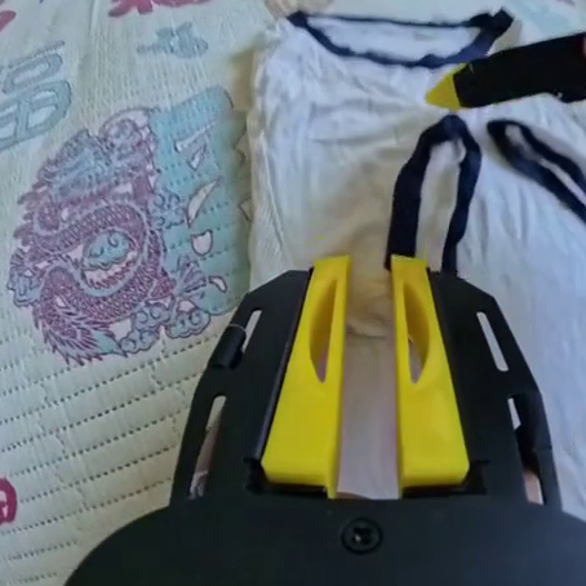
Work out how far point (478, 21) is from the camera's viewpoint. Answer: 10.2 inches.
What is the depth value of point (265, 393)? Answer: 3.1 inches.
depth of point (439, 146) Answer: 7.9 inches.
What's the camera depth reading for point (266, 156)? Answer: 7.6 inches.
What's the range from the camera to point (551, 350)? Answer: 6.3 inches.
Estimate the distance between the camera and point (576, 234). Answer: 7.3 inches.
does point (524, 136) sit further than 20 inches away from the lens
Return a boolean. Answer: False
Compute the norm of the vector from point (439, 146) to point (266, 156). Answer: 4.2 inches.
